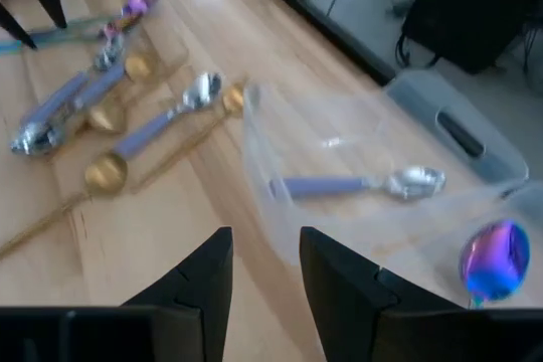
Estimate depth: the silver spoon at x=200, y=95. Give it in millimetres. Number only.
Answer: 348
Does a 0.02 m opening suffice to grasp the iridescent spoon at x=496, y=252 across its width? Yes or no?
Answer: no
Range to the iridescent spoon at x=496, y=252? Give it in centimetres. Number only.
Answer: 23.7
